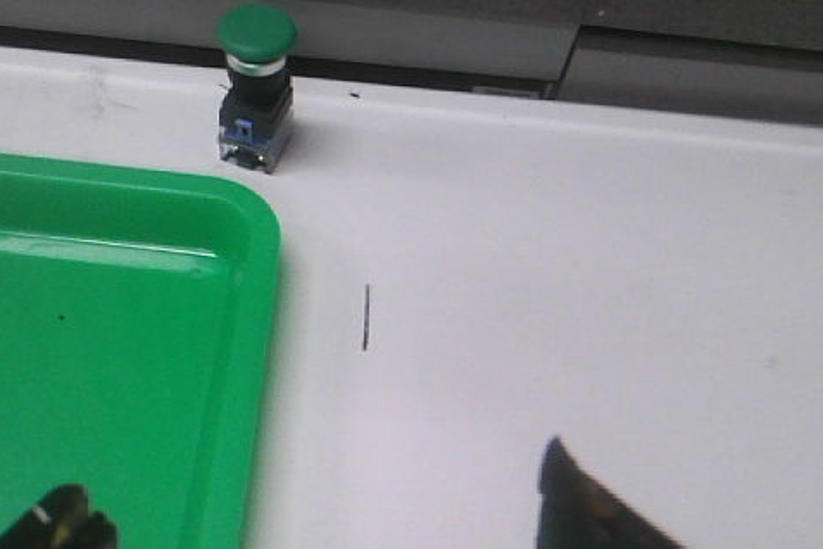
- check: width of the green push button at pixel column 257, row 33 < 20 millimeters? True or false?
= false
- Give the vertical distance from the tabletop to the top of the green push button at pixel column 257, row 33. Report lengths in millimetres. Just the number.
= 74
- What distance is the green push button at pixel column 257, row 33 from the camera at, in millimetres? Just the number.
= 396
